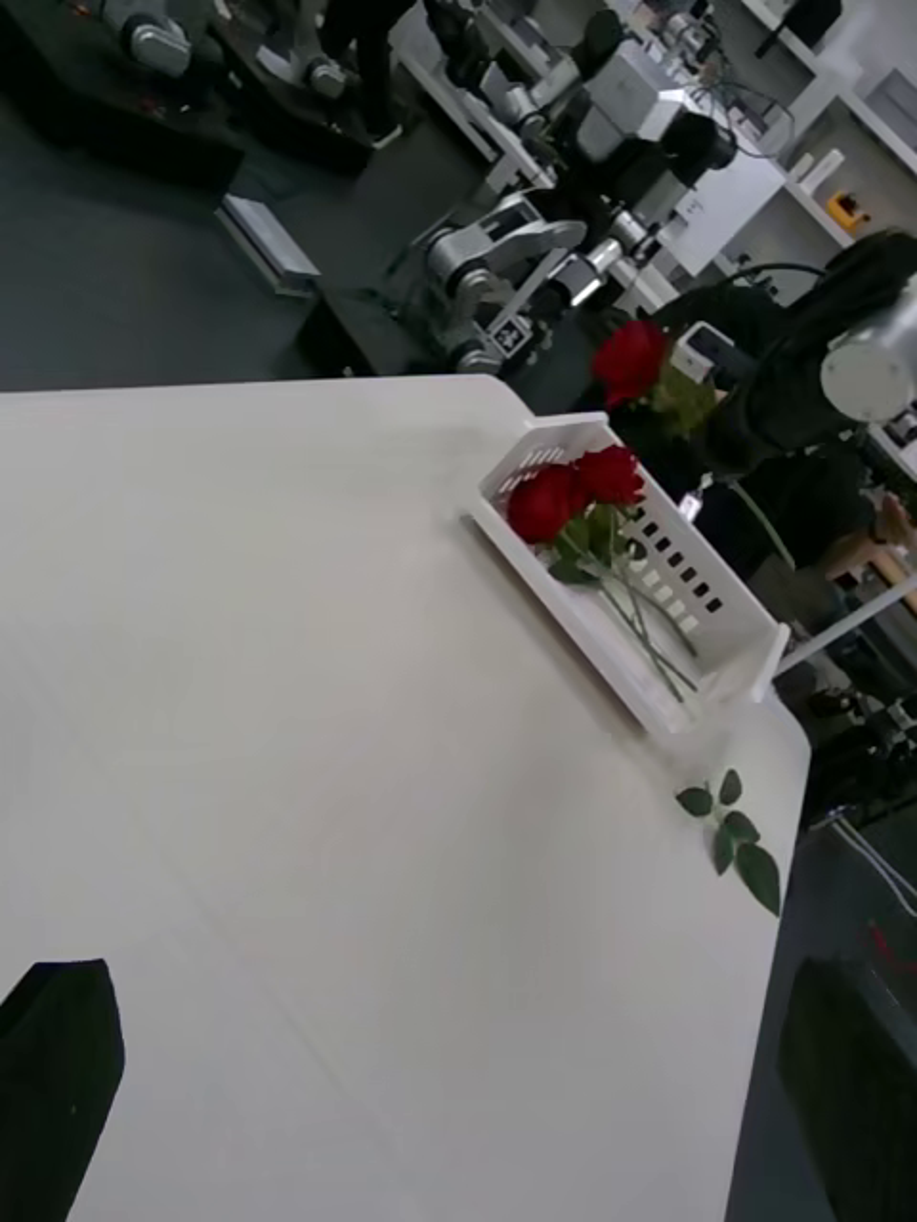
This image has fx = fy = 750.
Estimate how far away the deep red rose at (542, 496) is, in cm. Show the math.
Real span ≈ 6.9 cm
Edges: (525, 479), (567, 521)
Span in pixels = sqrt((567 - 525)^2 + (521 - 479)^2) = 59 px
Distance = focal length * real span / span in pixels = 750 * 6.9 / 59 = 87.7 cm
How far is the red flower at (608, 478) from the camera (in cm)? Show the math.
Real span ≈ 6.7 cm
Edges: (582, 486), (639, 470)
Span in pixels = sqrt((639 - 582)^2 + (486 - 470)^2) = 59 px
Distance = focal length * real span / span in pixels = 750 * 6.7 / 59 = 85.2 cm
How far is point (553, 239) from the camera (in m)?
2.108
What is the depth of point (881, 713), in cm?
113.3
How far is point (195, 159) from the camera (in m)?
2.442
